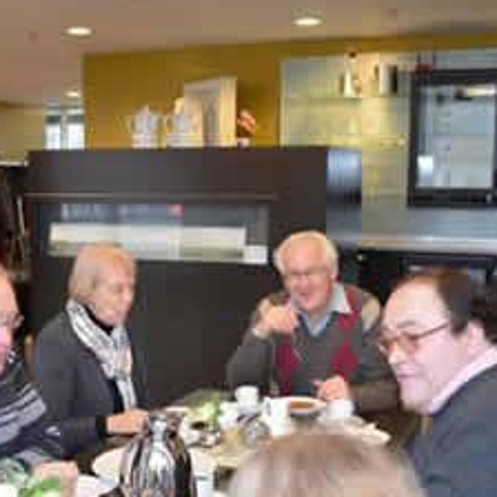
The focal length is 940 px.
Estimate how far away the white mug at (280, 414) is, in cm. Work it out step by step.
Endpoints: (277, 397), (277, 436)
Physical size ≈ 11.1 cm
Apparent size = 436 - 397 = 39 px
Depth = focal length * physical size / apparent size = 940 * 11.1 / 39 = 267.5 cm
